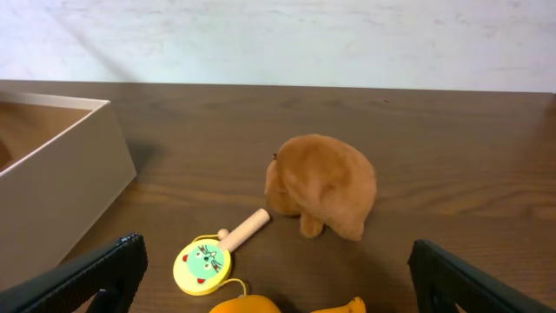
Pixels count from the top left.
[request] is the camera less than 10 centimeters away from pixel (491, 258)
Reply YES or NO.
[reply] NO
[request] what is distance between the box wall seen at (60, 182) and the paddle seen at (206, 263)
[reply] Around 14.7 centimeters, point to point.
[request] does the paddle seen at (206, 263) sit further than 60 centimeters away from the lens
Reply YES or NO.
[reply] NO
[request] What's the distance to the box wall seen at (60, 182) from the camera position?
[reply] Depth: 24.5 centimeters.
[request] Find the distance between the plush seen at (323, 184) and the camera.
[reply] About 24.5 centimeters.
